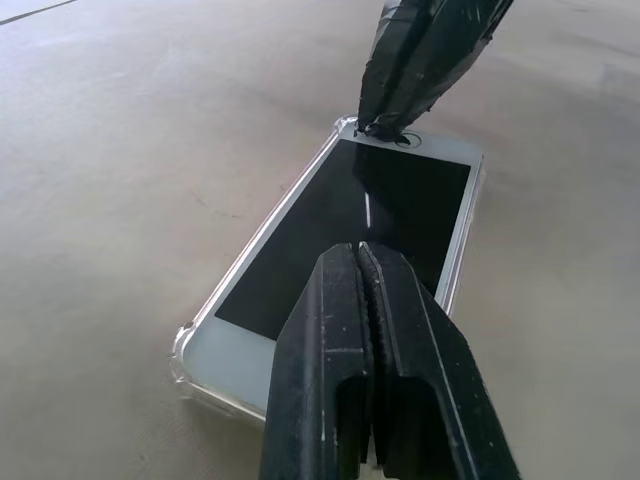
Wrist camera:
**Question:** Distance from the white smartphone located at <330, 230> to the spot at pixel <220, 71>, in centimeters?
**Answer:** 12.0 cm.

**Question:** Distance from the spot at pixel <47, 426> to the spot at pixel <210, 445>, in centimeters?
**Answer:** 3.8 cm.

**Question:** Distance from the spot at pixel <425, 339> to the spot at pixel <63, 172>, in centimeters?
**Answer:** 14.2 cm.

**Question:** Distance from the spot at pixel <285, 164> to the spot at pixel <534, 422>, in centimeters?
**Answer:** 11.6 cm.

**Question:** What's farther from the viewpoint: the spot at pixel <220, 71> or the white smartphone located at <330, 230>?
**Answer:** The spot at pixel <220, 71>.

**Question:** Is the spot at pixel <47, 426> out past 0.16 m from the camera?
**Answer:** No.

